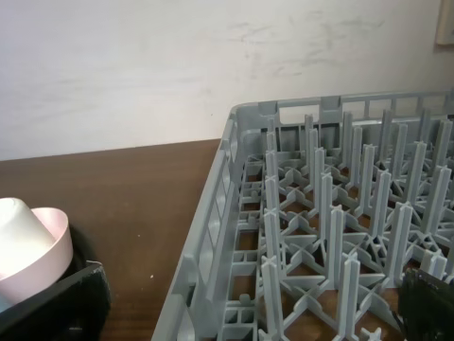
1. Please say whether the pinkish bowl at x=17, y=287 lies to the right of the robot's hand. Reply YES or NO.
NO
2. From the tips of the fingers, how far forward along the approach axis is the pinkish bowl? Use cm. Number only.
15
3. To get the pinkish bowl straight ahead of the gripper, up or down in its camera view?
down
